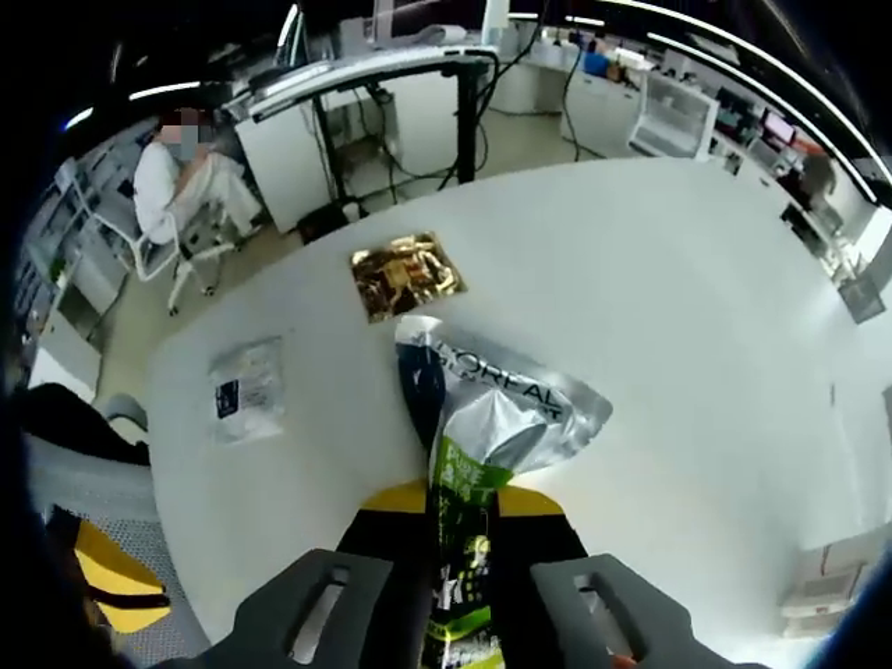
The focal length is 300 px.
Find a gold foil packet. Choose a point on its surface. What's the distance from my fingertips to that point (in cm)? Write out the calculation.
Where the fingertips would meet: at (489, 469), depth ≈ 12.8 cm
Gold foil packet: at (404, 275), depth ≈ 18.2 cm
Ahead = object depth - fingertip depth = 18.2 - 12.8 = 5.4 cm
Right of the fingertips ≈ -4.9 cm
Down from the fingertips ≈ -10.2 cm
Straight-line distance = sqrt(ahead^2 + right^2 + down^2) = sqrt(5.4^2 + (-4.9)^2 + (-10.2)^2) = 12.5 cm
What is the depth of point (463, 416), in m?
0.105
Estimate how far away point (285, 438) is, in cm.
12.7
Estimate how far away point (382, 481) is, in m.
0.120
